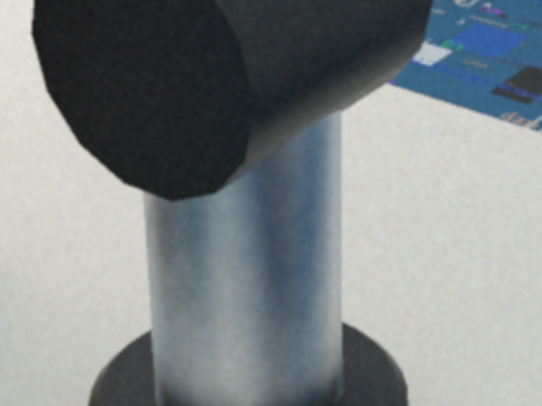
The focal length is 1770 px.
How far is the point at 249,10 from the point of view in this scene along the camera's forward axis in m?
0.491

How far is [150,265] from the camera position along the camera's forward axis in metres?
0.578

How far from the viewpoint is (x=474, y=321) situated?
0.709 meters

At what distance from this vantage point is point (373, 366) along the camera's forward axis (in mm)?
624

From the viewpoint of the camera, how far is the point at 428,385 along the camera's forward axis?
2.206 feet

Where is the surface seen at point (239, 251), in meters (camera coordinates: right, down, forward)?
(-0.009, 0.015, 0.551)

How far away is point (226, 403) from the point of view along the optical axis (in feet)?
1.908

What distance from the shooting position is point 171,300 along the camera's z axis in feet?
1.875

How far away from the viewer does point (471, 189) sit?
2.625ft

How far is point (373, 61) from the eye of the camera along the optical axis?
54.0 cm
